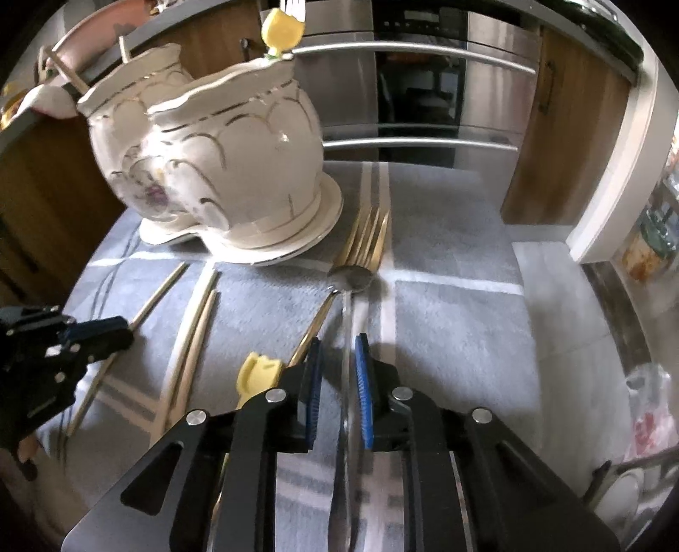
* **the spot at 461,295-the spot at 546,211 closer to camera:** The spot at 461,295.
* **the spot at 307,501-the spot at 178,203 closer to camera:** The spot at 307,501.
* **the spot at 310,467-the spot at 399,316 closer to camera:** The spot at 310,467.
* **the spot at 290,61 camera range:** 8.7 centimeters.
